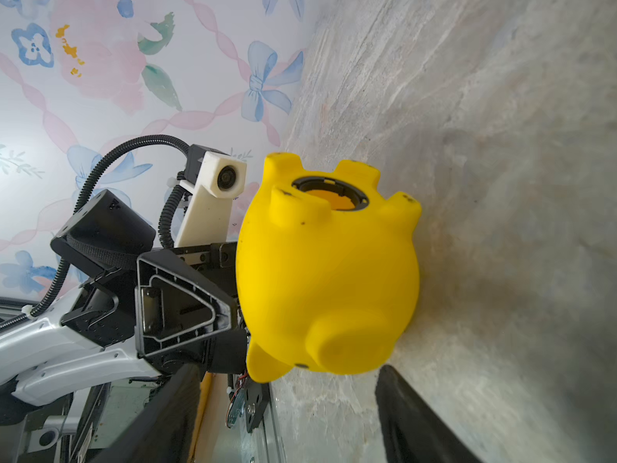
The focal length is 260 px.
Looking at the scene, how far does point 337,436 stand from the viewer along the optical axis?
190mm

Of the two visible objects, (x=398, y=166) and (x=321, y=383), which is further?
(x=321, y=383)

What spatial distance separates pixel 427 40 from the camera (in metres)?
0.19

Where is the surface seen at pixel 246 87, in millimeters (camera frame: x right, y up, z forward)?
(-134, 284, 544)

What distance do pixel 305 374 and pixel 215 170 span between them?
0.19 meters

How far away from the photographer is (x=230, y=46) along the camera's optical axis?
510mm

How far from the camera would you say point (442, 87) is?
6.70 inches

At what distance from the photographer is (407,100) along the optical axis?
19.9cm

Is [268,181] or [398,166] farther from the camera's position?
[398,166]

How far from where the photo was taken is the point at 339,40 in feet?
1.15

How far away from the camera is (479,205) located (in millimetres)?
133

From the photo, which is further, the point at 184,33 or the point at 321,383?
the point at 184,33

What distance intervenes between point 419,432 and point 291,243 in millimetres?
65

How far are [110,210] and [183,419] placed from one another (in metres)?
0.21

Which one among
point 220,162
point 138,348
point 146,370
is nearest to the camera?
point 138,348

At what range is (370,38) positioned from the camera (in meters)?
0.27

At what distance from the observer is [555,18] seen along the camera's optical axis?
0.12 m

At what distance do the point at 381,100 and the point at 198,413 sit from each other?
31.72 inches

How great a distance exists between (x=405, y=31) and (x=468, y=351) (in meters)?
0.22

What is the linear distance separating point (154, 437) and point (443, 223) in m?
0.15

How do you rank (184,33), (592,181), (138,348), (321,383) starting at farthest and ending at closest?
1. (184,33)
2. (321,383)
3. (138,348)
4. (592,181)

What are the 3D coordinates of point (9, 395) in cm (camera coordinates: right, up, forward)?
(-38.9, -19.9, 30.9)

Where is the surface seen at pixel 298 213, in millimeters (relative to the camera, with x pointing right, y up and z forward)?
(-5, 6, 100)
